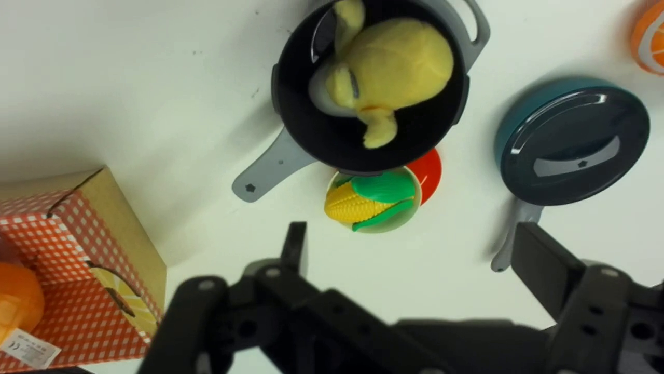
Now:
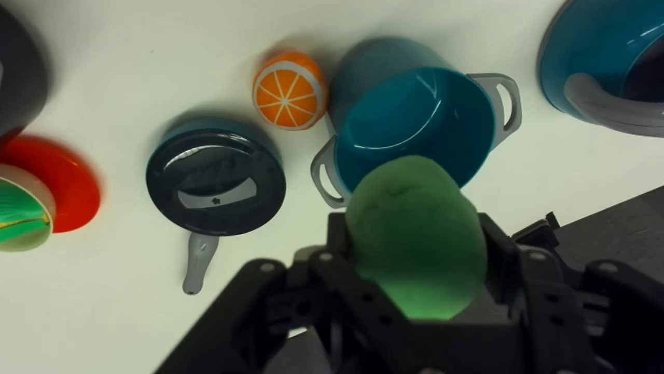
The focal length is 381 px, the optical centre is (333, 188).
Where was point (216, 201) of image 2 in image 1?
[582, 164]
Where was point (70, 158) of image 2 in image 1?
hidden
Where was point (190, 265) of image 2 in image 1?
[506, 239]
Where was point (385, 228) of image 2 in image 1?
moved
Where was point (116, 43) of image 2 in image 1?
[493, 18]
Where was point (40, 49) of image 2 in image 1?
hidden
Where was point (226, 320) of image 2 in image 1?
on the gripper
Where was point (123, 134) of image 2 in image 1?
[472, 111]
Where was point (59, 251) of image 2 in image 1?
[382, 234]
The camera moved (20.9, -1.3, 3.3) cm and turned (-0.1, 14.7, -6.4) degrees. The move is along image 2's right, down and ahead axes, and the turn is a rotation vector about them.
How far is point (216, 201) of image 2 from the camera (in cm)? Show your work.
In image 1: (582, 164)
Lens distortion: small
Without the rotation = (582, 164) rotated by (0.1, -14.7, 6.4) degrees = (461, 186)
Shift in x = 461 - 216 = 245 px
Pixels from centre = 461 - 333 = 128 px
Depth = (focal length * move right - pixels from centre * move ahead) / shift = (381 * 20.9 - 128 * 3.3) / 245 = (7962.9 - 422.4) / 245 = 7540.5 / 245 = 30.8 cm
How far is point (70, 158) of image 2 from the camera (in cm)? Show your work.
In image 1: hidden, so can't triangulate
Depth by eye: about 31.0 cm
